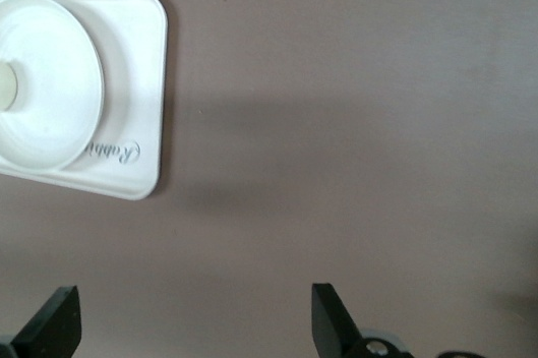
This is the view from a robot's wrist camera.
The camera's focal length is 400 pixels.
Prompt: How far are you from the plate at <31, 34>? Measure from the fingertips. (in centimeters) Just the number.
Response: 40.3

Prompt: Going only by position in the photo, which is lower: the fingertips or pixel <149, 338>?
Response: pixel <149, 338>

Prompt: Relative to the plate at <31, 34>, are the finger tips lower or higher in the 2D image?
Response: lower

